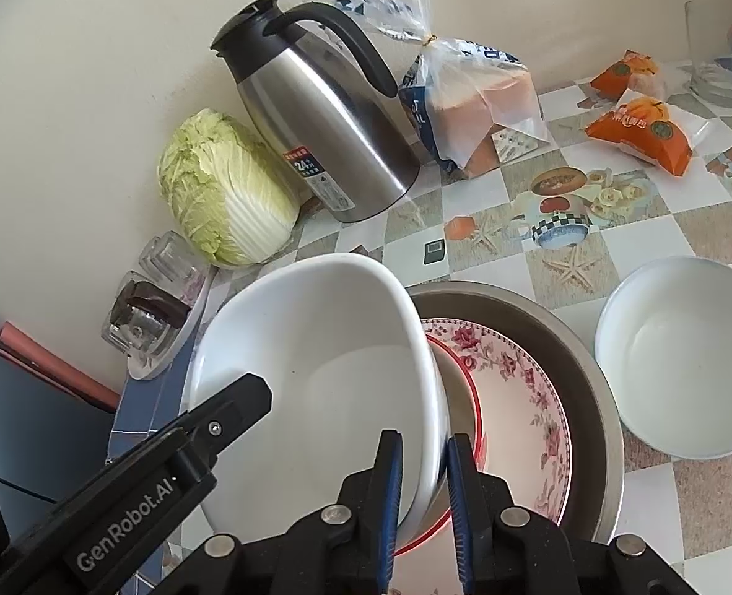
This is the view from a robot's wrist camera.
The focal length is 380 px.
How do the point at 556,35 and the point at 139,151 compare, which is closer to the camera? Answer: The point at 556,35
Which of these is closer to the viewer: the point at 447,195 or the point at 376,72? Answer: The point at 376,72
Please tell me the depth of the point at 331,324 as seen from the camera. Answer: 16.6 centimeters
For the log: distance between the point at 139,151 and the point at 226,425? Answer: 58.6 centimeters
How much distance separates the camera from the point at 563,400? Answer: 15.8 centimeters
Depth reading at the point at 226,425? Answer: 12.9 centimeters
